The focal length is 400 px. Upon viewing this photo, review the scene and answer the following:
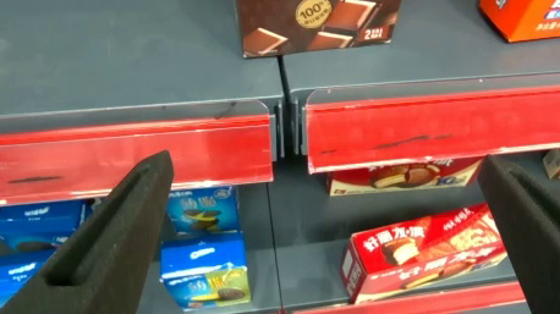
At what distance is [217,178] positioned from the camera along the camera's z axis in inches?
8.60

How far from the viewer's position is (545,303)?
3.34 inches

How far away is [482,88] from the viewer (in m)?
0.211

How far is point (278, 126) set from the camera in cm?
21.3

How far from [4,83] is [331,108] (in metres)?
0.174

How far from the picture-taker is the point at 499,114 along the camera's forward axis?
0.213 metres

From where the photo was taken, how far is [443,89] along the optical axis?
0.211m

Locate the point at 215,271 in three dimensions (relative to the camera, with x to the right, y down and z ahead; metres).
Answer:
(-0.068, 0.123, 0.426)

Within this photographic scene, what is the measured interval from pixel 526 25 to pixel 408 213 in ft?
1.323

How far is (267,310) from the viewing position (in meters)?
0.514

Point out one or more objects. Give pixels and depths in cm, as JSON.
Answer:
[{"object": "brown chocolate box", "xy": [314, 1], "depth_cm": 20.4}]

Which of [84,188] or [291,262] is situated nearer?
[84,188]

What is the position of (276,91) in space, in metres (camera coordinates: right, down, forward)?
(-0.001, -0.034, 0.210)

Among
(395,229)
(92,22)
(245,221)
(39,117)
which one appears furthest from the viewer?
(245,221)

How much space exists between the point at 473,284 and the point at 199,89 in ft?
1.574

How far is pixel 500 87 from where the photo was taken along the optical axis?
0.691ft

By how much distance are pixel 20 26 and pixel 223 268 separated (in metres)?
0.280

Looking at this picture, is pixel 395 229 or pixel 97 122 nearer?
pixel 97 122
